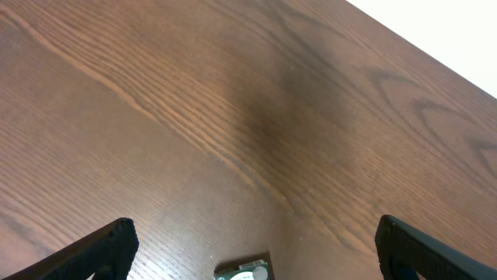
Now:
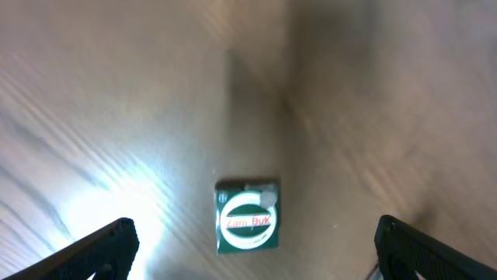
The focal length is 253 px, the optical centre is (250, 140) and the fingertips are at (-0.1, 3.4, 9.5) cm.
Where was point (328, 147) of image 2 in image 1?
[303, 216]
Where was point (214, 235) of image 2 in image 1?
out of view
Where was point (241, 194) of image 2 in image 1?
[236, 274]
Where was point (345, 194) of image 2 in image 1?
[329, 255]
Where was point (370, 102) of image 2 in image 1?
[332, 169]
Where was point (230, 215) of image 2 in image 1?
out of view
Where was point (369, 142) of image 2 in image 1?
[339, 203]
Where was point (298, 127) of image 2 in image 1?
[275, 204]
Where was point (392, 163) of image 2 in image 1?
[365, 217]
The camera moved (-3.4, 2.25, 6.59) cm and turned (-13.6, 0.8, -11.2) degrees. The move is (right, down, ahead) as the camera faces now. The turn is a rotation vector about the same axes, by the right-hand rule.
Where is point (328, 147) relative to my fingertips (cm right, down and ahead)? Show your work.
In image 1: (303, 216)
Lens distortion: small
Without the rotation = (303, 216) rotated by (13.6, -0.8, 11.2) degrees = (288, 162)
Parallax in x = 288 − 328 = -40 px
Pixels from centre = 288 − 250 = 38 px
Depth = (focal length × move right − pixels from centre × move ahead) ÷ parallax = (253 × (-3.4) − 38 × 6.59) ÷ (-40) = (-860.2 − 250.42) ÷ (-40) = -1110.62 ÷ (-40) = 27.8 cm
Right of the camera = (x − centre x) × depth ÷ focal length = (328 − 250) × 27.8 ÷ 253 = 8.6 cm
Down from the camera = (y − centre y) × depth ÷ focal length = (147 − 140) × 27.8 ÷ 253 = 0.8 cm
From the fingertips = (right, down, depth) − fingertips = (8.6, 0.8, 27.8) − (-0.1, 3.4, 9.5) = (8.7, -2.6, 18.3) cm
Between the fingers? no
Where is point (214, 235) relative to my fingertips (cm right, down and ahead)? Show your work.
In image 1: out of view, so can't triangulate
Depth by eye ≈ 27.1 cm
Right of the camera = (x − centre x) × depth ÷ focal length = (214 − 250) × 27.1 ÷ 253 = -3.9 cm
Down from the camera = (y − centre y) × depth ÷ focal length = (235 − 140) × 27.1 ÷ 253 = 10.2 cm
From the fingertips = (right, down, depth) − fingertips = (-3.9, 10.2, 27.1) − (-0.1, 3.4, 9.5) = (-3.8, 6.8, 17.6) cm
Between the fingers? no
